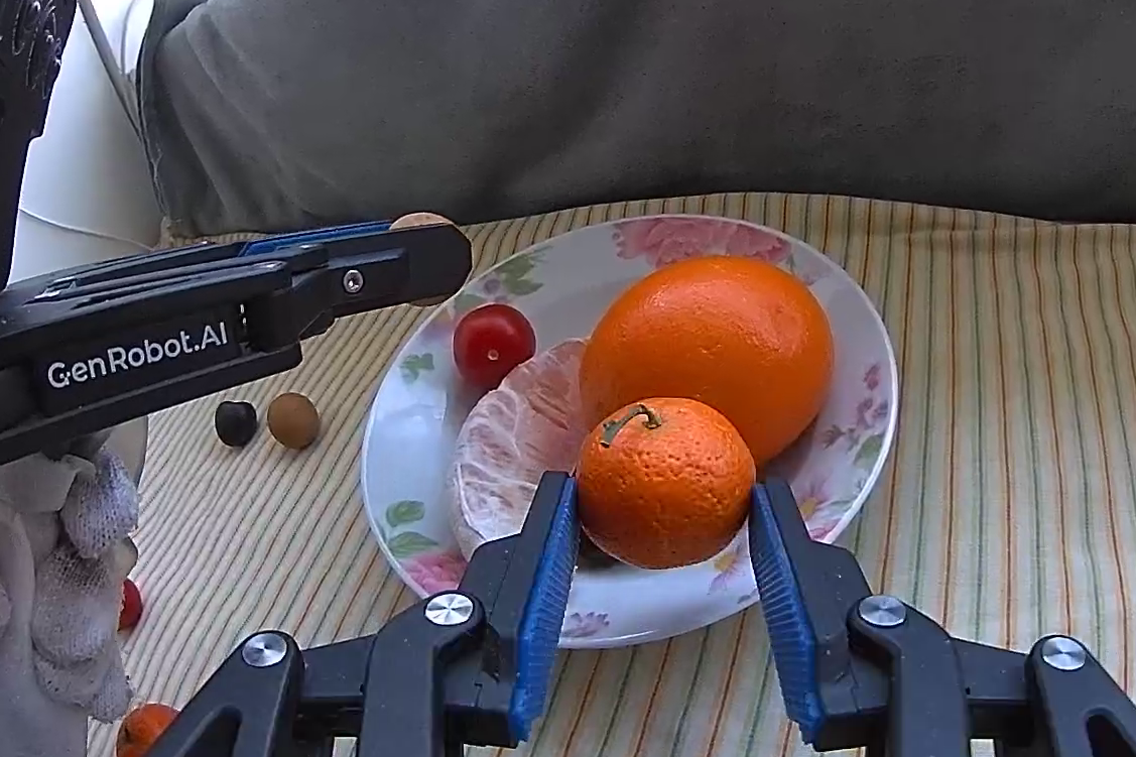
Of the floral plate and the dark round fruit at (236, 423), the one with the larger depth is the dark round fruit.
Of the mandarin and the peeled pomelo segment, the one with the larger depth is the peeled pomelo segment.
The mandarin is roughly 3.4 cm across.
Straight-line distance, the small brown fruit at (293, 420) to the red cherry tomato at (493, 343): 11.3 cm.
